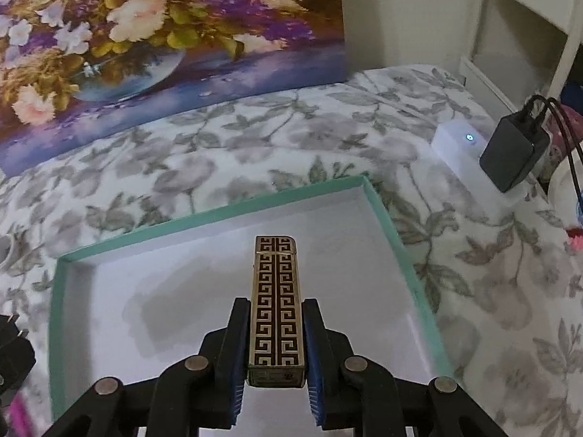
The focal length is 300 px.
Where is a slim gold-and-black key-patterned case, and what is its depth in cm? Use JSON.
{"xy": [275, 357], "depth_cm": 8.8}
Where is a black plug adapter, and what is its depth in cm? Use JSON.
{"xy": [517, 143], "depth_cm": 17.1}
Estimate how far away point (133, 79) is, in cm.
31.7
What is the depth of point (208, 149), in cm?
31.4
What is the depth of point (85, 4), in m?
0.225
